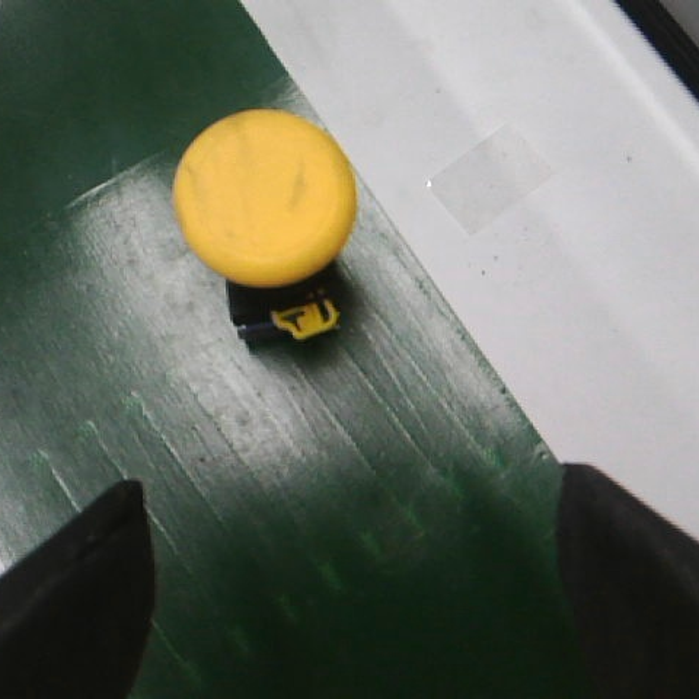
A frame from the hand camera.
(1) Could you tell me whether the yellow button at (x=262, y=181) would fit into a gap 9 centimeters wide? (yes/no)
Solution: Yes
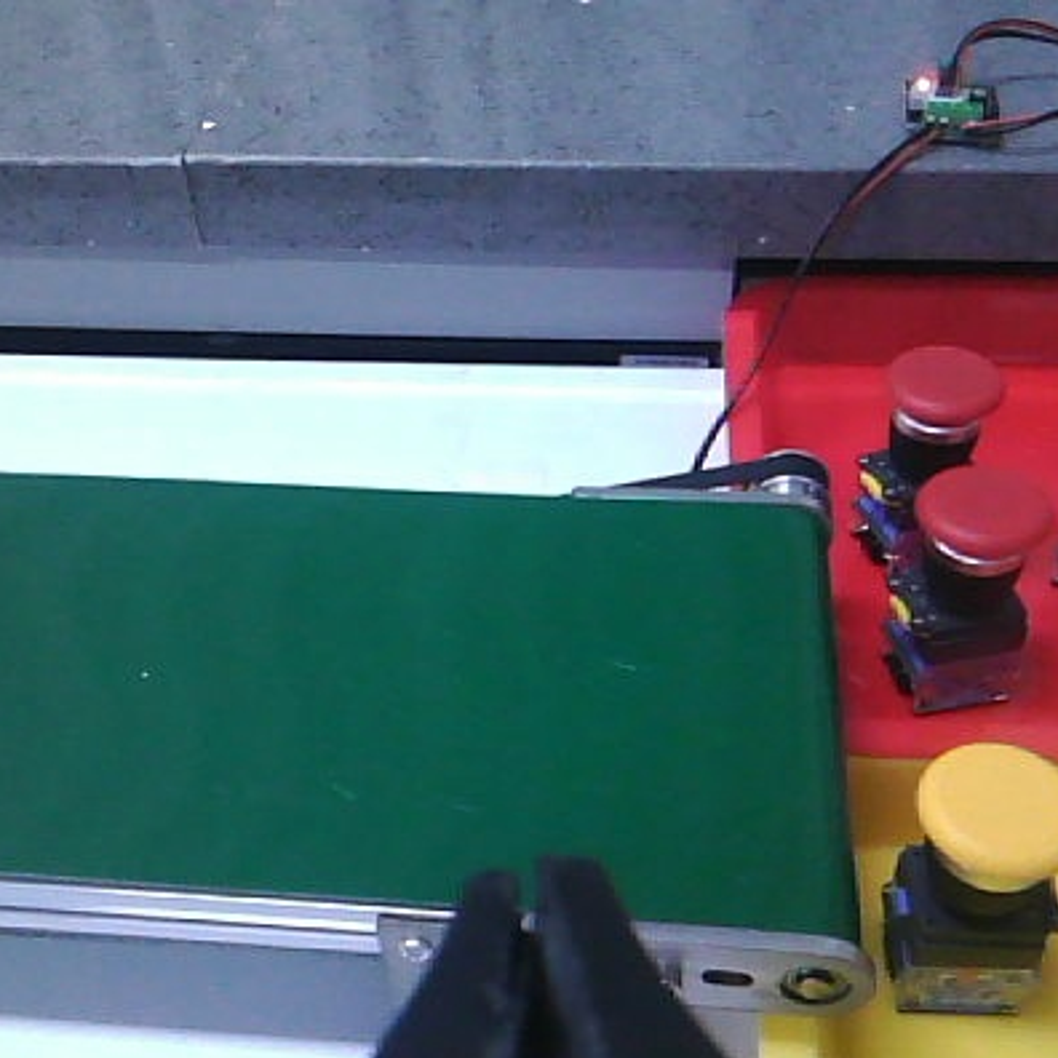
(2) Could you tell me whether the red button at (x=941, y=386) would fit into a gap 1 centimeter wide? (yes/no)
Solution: No
